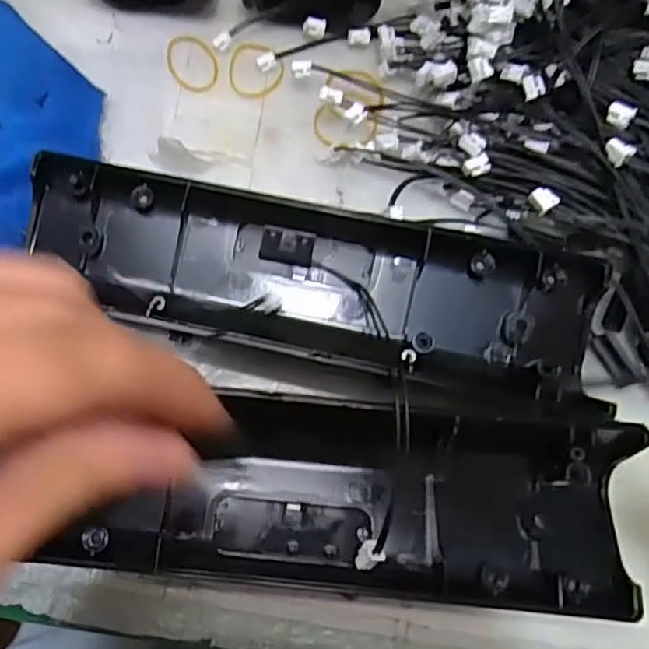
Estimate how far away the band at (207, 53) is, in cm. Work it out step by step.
Edge pixels: (193, 36), (193, 93)
Real size ≈ 2.8 cm
Apparent size = 93 - 36 = 57 px
Focal length ≈ 620 px
Depth = focal length · real size / apparent size = 620 · 2.8 / 57 = 30.5 cm
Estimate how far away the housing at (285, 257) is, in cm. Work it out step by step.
Edge pixels: (29, 231), (585, 342)
Real size ≈ 23.8 cm
Apparent size = √((585 - 29)² + (342 - 231)²) = 567 px
Depth = focal length · real size / apparent size = 620 · 23.8 / 567 = 26.0 cm
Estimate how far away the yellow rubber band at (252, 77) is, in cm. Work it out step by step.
Edge pixels: (227, 72), (284, 72)
Real size ≈ 2.8 cm
Apparent size = 284 - 227 = 57 px
Depth = focal length · real size / apparent size = 620 · 2.8 / 57 = 30.5 cm
